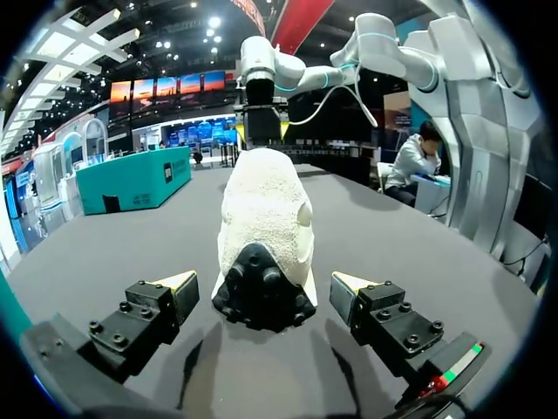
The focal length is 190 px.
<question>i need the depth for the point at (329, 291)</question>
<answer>The distance between the lens and the point at (329, 291) is 159 mm.</answer>
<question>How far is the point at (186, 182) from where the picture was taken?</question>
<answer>The point at (186, 182) has a depth from the camera of 644 mm.</answer>
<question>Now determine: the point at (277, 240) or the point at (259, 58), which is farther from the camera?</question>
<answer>In this photo, of the point at (277, 240) and the point at (259, 58), the more distant one is the point at (259, 58).</answer>
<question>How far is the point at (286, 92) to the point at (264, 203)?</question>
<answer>Taking depth into account, the point at (286, 92) and the point at (264, 203) are 586 mm apart.</answer>
